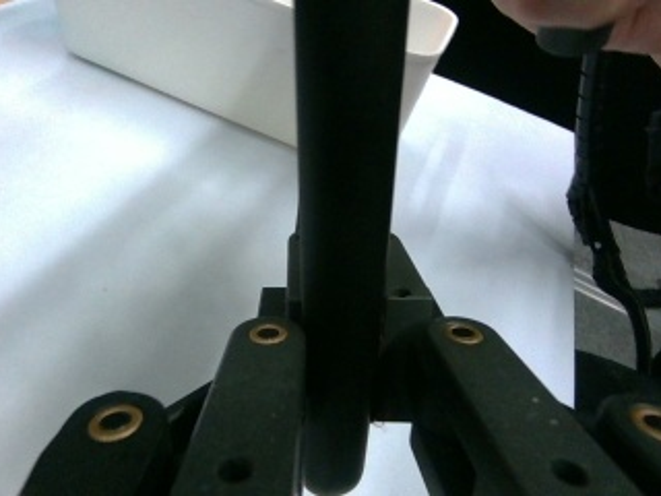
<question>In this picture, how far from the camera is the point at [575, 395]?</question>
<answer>256 millimeters</answer>
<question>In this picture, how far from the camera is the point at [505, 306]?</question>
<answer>272 millimeters</answer>
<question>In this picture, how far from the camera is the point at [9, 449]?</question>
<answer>156 millimeters</answer>
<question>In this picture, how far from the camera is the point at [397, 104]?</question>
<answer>62 millimeters</answer>
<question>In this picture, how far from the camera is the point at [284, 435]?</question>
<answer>55 millimeters</answer>
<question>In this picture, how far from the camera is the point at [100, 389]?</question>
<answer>179 millimeters</answer>
